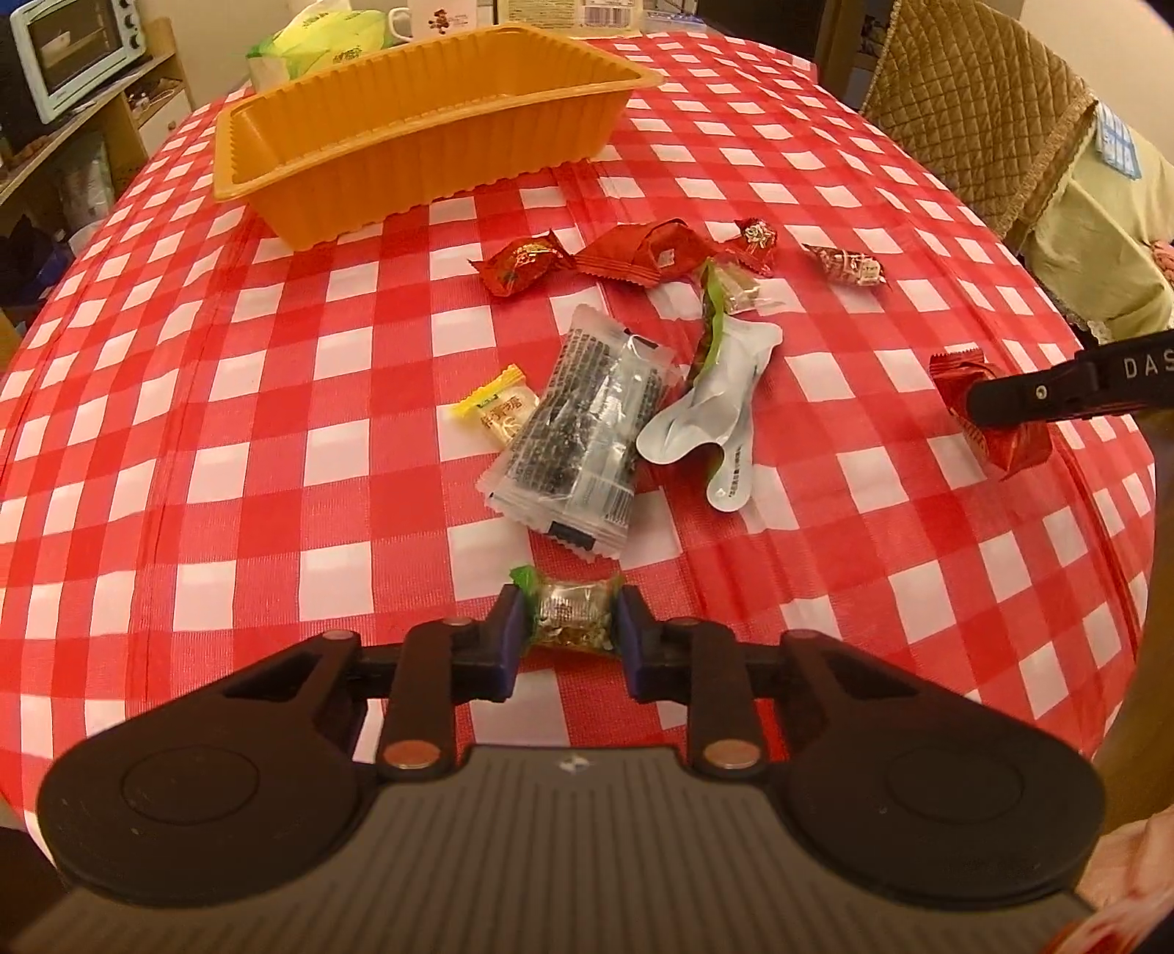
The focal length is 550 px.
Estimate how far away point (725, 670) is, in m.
0.08
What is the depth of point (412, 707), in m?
0.07
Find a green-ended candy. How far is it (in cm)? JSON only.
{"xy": [571, 621], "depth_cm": 14.1}
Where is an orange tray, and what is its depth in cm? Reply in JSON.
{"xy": [412, 158], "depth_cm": 26.0}
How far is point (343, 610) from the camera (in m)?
0.17
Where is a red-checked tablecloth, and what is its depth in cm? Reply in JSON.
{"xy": [219, 410], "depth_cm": 21.6}
